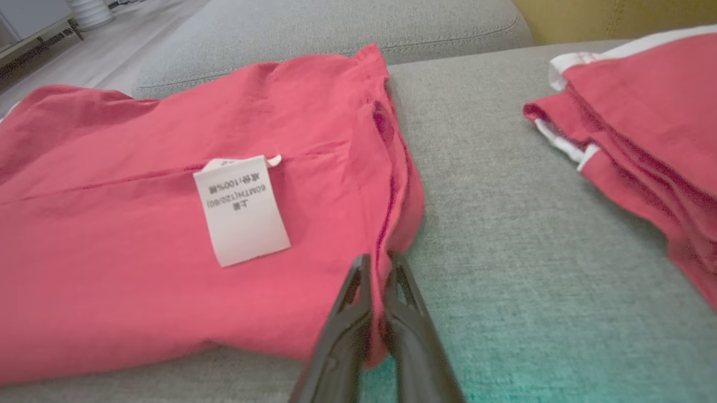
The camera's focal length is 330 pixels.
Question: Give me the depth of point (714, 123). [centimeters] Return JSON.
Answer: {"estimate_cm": 9.5}

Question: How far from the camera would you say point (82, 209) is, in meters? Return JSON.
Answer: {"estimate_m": 0.154}

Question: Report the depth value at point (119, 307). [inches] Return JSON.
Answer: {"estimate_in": 4.2}

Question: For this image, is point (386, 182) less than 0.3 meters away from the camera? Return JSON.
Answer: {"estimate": true}

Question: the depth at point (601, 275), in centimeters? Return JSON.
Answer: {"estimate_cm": 9.5}

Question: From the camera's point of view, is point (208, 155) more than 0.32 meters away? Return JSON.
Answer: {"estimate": false}

